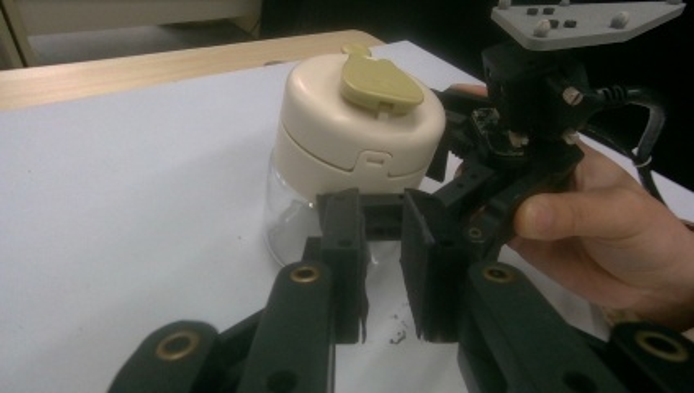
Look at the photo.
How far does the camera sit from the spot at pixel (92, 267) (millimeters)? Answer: 191 mm
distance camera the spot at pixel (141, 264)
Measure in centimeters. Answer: 19.9 cm
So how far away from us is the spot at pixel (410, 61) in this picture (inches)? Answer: 20.9 in
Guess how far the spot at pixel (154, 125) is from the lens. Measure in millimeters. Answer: 288 mm
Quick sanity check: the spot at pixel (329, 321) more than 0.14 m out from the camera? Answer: no
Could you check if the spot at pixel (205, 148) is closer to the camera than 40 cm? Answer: yes
